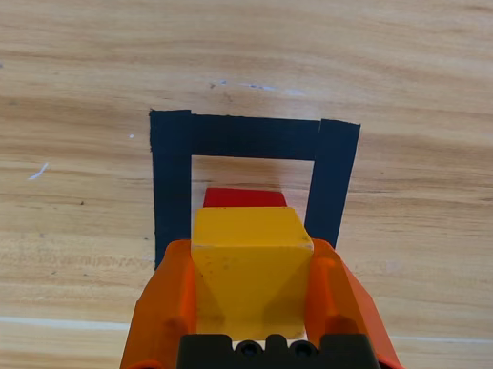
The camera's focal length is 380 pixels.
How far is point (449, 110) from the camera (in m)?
0.179
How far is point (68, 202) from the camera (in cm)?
19.9
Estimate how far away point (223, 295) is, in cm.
13.3
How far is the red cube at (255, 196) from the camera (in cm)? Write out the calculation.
Real size ≈ 4.1 cm
Opposite edges: (205, 196), (283, 196)
Size in pixels = 283 − 205 = 78 px
Depth = focal length × real size ÷ size in pixels = 380 × 4.1 ÷ 78 = 20.0 cm
